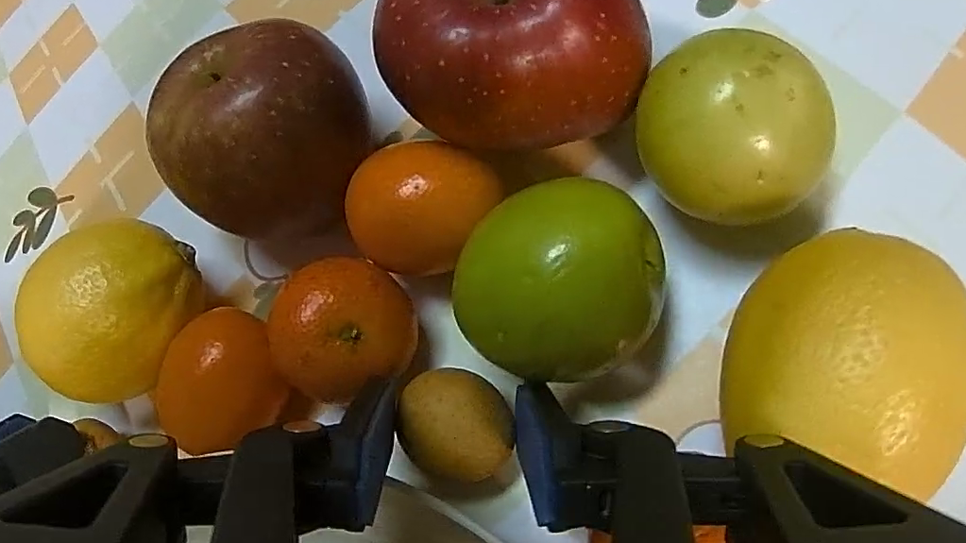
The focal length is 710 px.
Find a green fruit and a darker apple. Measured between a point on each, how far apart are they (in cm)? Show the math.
Green fruit: at (561, 271), depth ~ 14.2 cm
Darker apple: at (257, 127), depth ~ 17.2 cm
Difference in the image plane ~ 7.9 cm
Depth difference = 17.2 - 14.2 = 3.0 cm
Straight-line distance = sqrt(difference in the image plane**2 + depth difference**2) = sqrt(7.9**2 + 3.0**2) = 8.5 cm
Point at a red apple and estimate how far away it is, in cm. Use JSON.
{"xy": [509, 33], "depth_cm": 15.3}
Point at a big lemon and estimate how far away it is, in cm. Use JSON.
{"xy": [855, 344], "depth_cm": 10.5}
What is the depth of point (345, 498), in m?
0.094
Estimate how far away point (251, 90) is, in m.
0.173
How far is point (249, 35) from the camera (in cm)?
18.1
